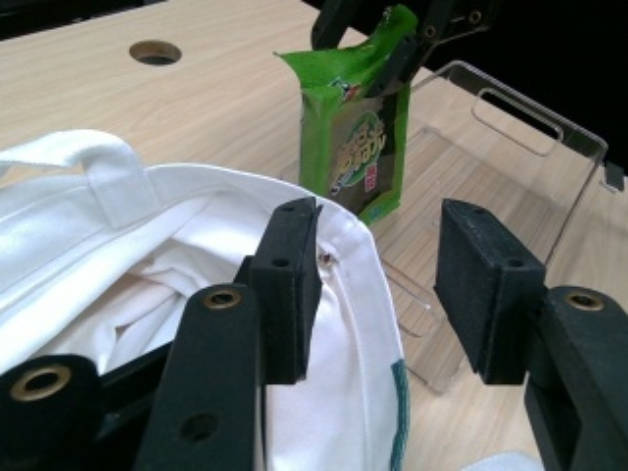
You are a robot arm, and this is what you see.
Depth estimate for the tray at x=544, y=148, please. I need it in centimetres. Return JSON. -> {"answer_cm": 46.4}
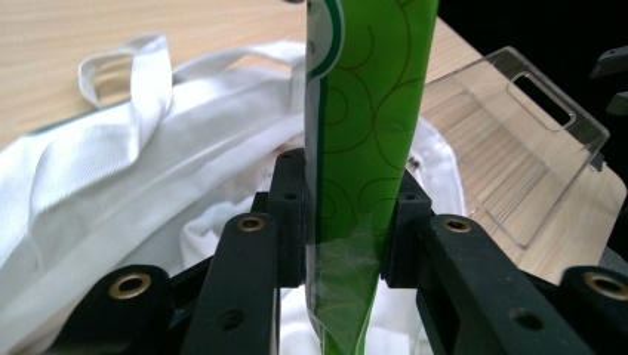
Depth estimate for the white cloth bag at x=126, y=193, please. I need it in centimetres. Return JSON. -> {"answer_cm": 17.3}
